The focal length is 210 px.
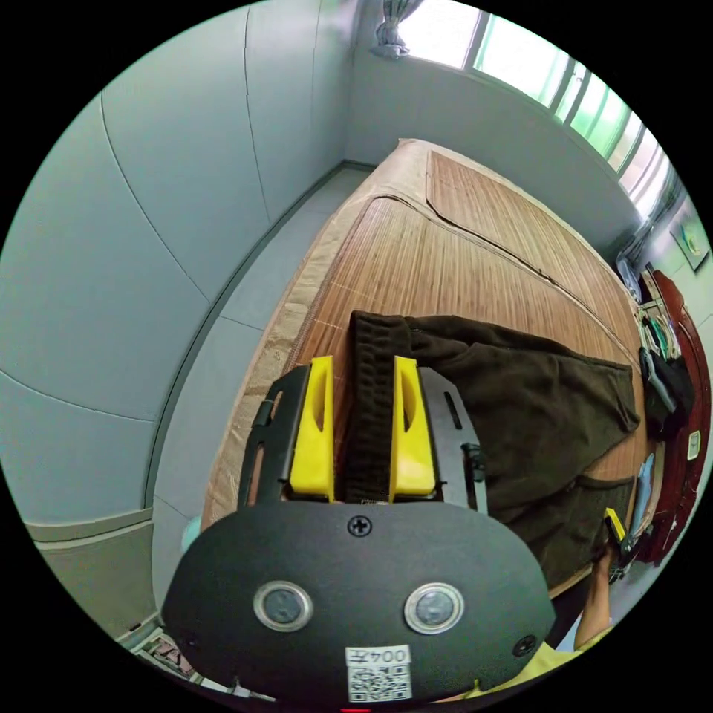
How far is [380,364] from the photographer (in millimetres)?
198

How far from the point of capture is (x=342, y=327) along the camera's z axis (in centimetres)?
22.1

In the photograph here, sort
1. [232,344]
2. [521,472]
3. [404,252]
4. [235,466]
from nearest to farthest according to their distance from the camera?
[235,466], [521,472], [404,252], [232,344]

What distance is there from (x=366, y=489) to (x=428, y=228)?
0.414 m

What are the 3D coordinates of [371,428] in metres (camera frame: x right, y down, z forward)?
(0.011, 0.058, 0.181)

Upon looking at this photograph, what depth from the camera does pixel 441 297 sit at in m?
0.282

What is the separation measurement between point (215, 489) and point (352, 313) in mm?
232

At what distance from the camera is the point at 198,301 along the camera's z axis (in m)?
0.655

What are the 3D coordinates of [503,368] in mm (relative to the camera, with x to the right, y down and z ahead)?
(204, 8, 255)

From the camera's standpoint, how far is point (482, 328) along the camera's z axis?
0.845 ft

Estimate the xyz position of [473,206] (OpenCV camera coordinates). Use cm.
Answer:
(31.1, -42.6, 42.1)

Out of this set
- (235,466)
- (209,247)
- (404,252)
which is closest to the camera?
(235,466)

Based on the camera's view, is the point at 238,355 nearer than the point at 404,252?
No

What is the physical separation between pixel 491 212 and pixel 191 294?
1.030m

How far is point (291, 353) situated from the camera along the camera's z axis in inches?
8.04

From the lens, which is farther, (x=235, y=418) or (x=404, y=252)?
(x=404, y=252)

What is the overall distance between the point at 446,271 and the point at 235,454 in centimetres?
37.9

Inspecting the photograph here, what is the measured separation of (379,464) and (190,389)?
0.881 metres

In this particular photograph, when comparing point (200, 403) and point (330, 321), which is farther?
point (200, 403)

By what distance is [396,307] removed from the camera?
252 mm

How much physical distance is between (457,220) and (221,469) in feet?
1.937

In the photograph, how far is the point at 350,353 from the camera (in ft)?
0.693

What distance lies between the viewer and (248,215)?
70.0 cm
